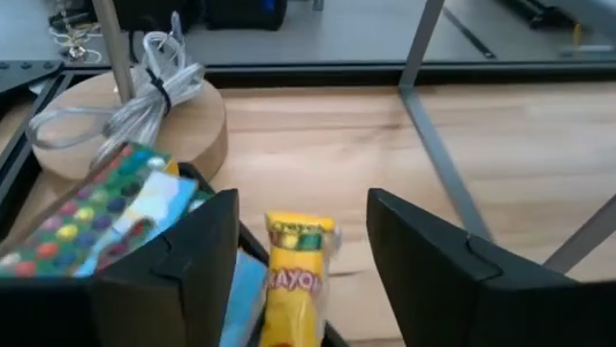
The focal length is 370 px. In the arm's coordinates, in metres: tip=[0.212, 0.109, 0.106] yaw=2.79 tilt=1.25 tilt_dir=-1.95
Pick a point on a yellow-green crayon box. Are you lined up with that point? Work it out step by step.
Yellow-green crayon box: pixel (295, 273)
Where the gripper would land if it went straight down: (291, 277)
Gap right in the picture ≈ 0.002 m
Gap up in the picture ≈ 0.002 m
Picture right, in the arm's axes = (cos(yaw), sin(yaw)) = (cos(2.79), sin(2.79)) = (-0.939, 0.344)
Picture up, in the arm's axes = (-sin(yaw), cos(yaw)) = (-0.344, -0.939)
Move = gap right * picture right + gap up * picture up = 0.002 * (-0.939, 0.344) + 0.002 * (-0.344, -0.939) = (-0.003, -0.001) m
Target = tip + move = (0.212, 0.109) + (-0.003, -0.001) = (0.209, 0.108) m
Length of the move = sqrt((-0.003)^2 + (-0.001)^2) = 0.003 m
Lined up (within 0.02 m)? 0.003 < 0.02, so yes
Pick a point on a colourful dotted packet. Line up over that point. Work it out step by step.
Colourful dotted packet: pixel (91, 212)
Where the gripper would land if it went straight down: (291, 277)
Gap right in the picture ≈ -0.072 m
Gap up in the picture ≈ 0.013 m
Picture right, in the arm's axes = (cos(yaw), sin(yaw)) = (cos(2.79), sin(2.79)) = (-0.939, 0.344)
Picture up, in the arm's axes = (-sin(yaw), cos(yaw)) = (-0.344, -0.939)
Move = gap right * picture right + gap up * picture up = -0.072 * (-0.939, 0.344) + 0.013 * (-0.344, -0.939) = (0.063, -0.037) m
Target = tip + move = (0.212, 0.109) + (0.063, -0.037) = (0.275, 0.072) m
Length of the move = sqrt(0.063^2 + (-0.037)^2) = 0.073 m
Already lined up (within 0.02 m)? 0.073 >= 0.02, so no
